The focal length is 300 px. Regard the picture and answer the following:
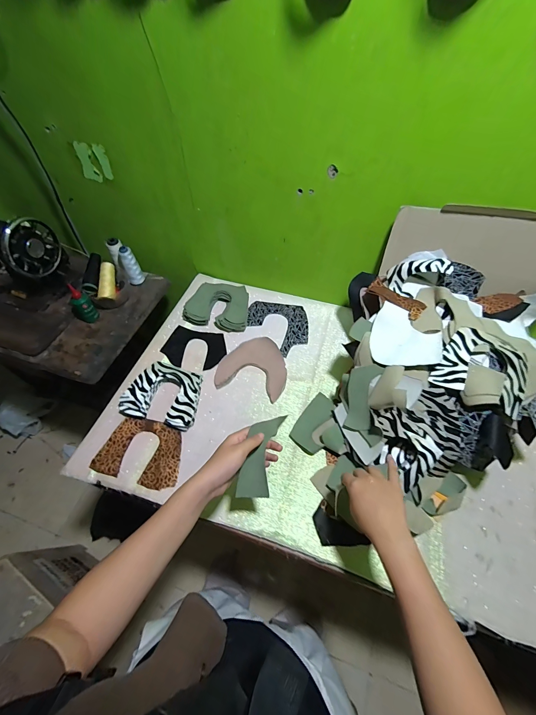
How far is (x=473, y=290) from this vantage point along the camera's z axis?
0.624 m

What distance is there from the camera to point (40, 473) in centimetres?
126.1

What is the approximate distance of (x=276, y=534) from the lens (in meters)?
0.513

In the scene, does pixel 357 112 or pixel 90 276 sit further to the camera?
pixel 90 276

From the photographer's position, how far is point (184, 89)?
0.540 m

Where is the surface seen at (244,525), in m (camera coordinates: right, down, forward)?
(-0.042, 0.300, 0.529)

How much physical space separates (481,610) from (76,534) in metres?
1.273

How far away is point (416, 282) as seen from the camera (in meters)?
0.600

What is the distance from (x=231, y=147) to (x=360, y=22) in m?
0.274

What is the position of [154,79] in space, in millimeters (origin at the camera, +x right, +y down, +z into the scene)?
(-209, -511, 543)

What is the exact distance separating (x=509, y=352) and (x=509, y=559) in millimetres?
345

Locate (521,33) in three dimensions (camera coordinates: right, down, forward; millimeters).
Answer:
(317, -406, 370)

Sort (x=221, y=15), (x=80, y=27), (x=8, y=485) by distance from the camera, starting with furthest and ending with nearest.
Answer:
(x=8, y=485), (x=80, y=27), (x=221, y=15)

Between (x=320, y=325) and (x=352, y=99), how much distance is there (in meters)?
0.455

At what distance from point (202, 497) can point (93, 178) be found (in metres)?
0.816

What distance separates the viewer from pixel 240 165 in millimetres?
611

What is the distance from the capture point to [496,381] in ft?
1.565

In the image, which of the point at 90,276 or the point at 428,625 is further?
the point at 90,276

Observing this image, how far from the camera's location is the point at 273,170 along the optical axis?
0.600m

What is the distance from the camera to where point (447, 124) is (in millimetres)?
466

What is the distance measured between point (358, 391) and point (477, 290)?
0.342 metres

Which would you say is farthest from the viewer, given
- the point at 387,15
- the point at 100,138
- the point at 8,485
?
the point at 8,485

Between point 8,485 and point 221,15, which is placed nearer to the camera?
point 221,15
